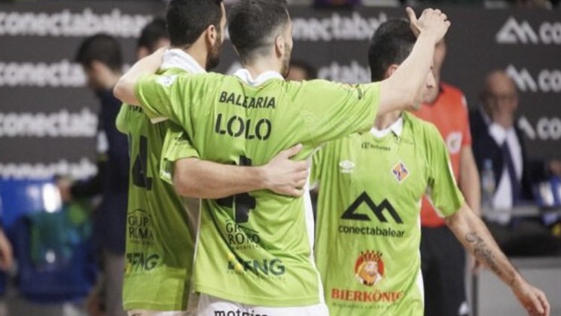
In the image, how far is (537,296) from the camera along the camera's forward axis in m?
11.3

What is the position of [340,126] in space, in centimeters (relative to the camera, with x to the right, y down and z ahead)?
(20, -10, 982)

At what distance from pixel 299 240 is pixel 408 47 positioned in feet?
6.99

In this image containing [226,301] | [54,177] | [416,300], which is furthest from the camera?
[54,177]

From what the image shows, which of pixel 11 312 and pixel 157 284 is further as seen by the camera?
pixel 11 312

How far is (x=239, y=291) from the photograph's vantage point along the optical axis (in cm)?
976

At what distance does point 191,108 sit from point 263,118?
26 cm

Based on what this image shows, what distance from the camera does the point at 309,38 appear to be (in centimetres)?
2127

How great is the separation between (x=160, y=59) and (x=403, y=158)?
1.49 metres

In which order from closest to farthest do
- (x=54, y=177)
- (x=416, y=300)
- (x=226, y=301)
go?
(x=226, y=301)
(x=416, y=300)
(x=54, y=177)

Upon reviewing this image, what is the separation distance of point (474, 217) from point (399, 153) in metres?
0.40

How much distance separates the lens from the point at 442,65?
21.9 meters

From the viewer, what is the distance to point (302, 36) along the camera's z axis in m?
21.3

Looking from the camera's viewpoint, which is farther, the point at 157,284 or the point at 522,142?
the point at 522,142

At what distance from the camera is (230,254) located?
387 inches

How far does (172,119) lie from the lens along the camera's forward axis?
998 centimetres

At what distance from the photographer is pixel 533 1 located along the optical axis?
2268 cm

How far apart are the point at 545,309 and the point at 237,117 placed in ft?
6.85

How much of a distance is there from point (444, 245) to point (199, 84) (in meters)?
5.86

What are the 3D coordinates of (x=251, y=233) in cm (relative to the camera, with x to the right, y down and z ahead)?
(-10, 25, 977)

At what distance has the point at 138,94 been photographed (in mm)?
10055

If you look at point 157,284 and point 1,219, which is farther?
point 1,219

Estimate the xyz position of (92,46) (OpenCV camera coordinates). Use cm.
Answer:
(-108, -64, 1717)
